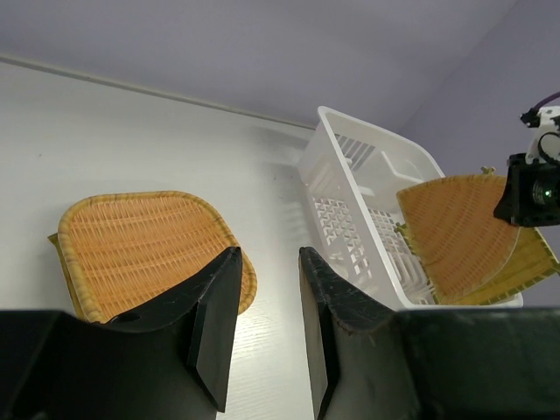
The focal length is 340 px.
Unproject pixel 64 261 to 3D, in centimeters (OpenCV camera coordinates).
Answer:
(-23.0, 4.9, 35.7)

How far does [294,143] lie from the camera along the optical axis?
79.6 centimetres

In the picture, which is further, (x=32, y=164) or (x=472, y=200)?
(x=472, y=200)

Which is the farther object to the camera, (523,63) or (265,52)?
(523,63)

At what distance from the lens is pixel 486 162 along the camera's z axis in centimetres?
83.5

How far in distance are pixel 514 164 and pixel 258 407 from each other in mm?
445

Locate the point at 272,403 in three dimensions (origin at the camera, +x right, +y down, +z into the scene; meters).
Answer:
(-0.012, 0.227, 0.408)

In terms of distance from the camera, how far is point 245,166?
0.658 m

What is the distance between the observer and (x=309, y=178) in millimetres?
666

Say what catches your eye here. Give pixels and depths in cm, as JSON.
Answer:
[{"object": "held plate", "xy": [455, 231], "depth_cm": 58.2}, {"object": "rack", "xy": [325, 141], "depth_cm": 59.9}, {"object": "flat plate", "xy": [141, 246], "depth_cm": 40.7}]

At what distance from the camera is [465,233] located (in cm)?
56.5

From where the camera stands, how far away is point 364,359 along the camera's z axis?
0.161 ft

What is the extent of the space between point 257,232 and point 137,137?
0.255 m

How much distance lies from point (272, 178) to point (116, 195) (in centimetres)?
32.8

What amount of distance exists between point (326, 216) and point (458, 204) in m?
0.233

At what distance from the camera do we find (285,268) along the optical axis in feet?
1.804

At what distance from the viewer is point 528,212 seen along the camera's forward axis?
446mm

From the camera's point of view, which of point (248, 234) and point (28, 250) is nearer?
point (28, 250)
